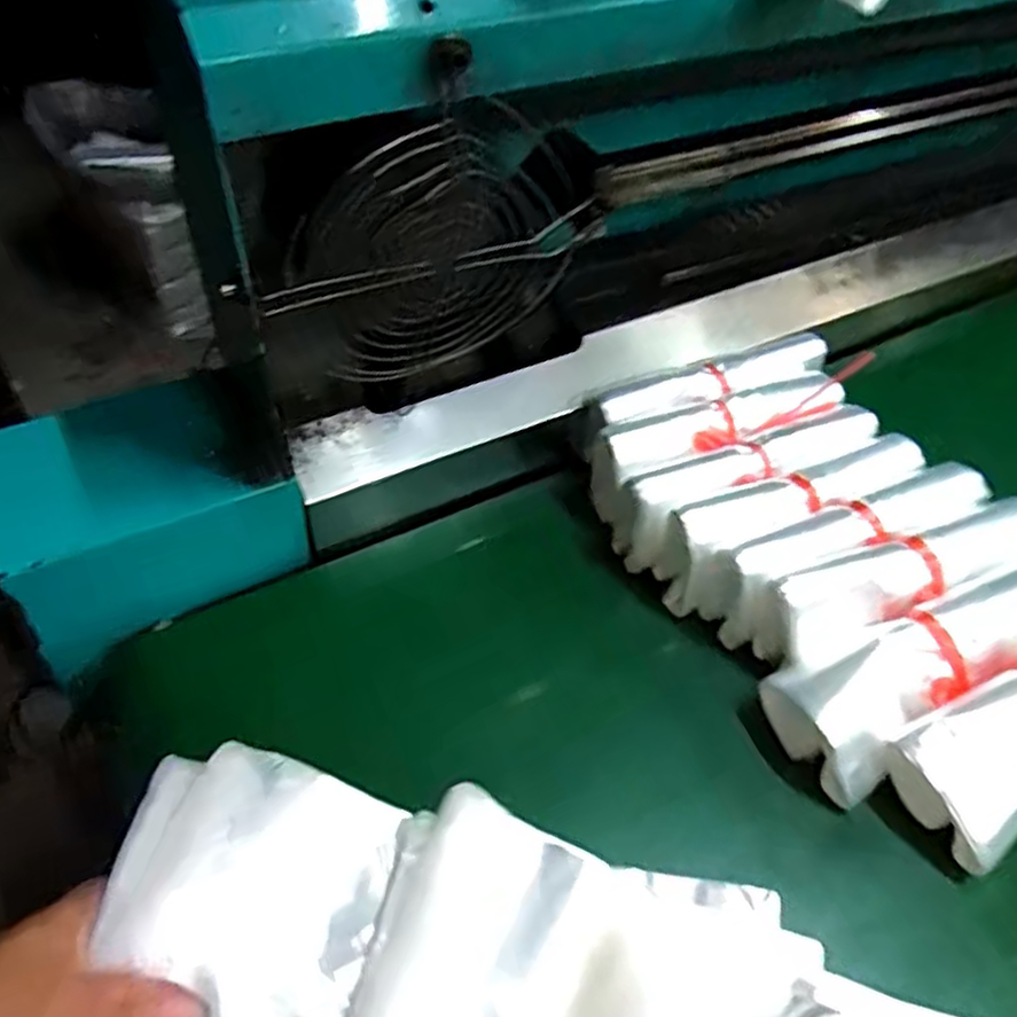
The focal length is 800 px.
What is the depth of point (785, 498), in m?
0.523
